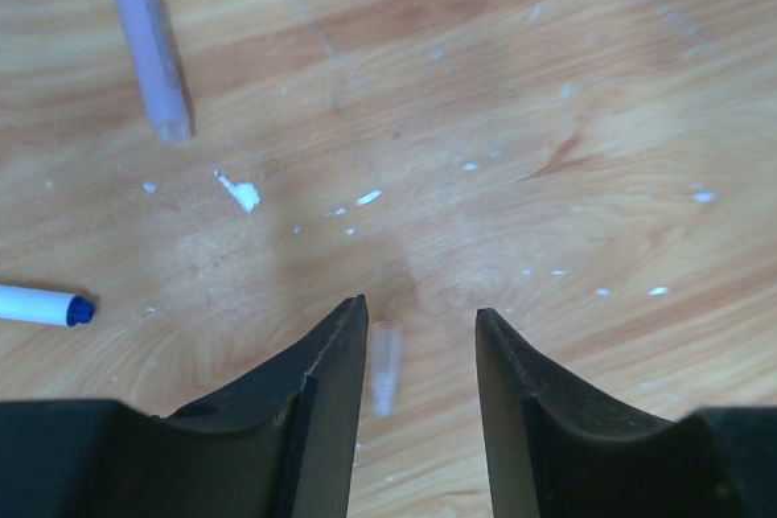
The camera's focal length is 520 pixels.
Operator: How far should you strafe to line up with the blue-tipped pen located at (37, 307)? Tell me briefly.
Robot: Just about 11.5 cm to the left.
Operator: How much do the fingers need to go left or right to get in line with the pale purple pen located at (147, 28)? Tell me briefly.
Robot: Something like 8.1 cm to the left.
